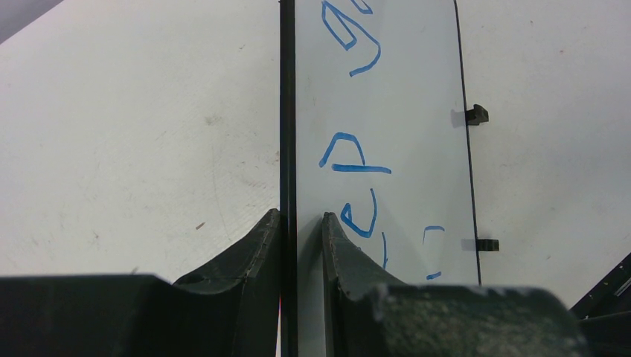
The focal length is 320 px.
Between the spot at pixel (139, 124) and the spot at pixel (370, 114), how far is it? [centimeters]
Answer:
The real-world distance between the spot at pixel (370, 114) and the spot at pixel (139, 124) is approximately 32.2 cm.
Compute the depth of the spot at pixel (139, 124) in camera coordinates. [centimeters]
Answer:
The camera is separated from the spot at pixel (139, 124) by 39.4 cm.
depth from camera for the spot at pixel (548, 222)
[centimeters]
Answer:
The spot at pixel (548, 222) sits 37.5 cm from the camera.
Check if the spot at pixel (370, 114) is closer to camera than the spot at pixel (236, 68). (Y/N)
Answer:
Y
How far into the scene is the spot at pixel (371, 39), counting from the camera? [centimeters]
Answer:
The depth at the spot at pixel (371, 39) is 20.5 cm.
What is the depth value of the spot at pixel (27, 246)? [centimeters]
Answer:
The camera sees the spot at pixel (27, 246) at a depth of 37.6 cm.
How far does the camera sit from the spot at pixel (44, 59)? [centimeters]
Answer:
From the look of it, the spot at pixel (44, 59) is 40.7 cm from the camera.
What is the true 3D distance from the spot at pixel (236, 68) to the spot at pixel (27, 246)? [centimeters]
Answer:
The 3D distance between the spot at pixel (236, 68) and the spot at pixel (27, 246) comes to 32.8 cm.
